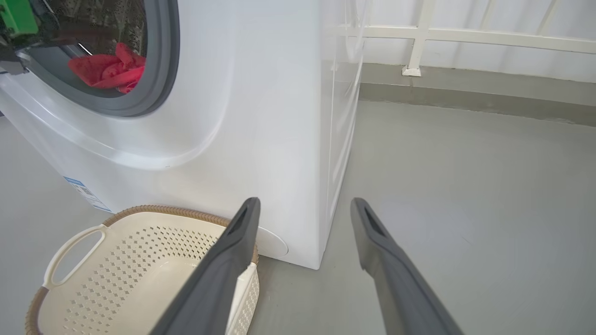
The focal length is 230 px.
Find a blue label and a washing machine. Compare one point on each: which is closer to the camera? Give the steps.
Blue label: at (76, 181), depth ≈ 49.5 cm
Washing machine: at (260, 117), depth ≈ 22.4 cm
Compare the depths: 22.4 < 49.5
Closer to the camera: washing machine
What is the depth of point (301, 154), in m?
0.241
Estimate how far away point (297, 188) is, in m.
0.281
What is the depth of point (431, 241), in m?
0.491
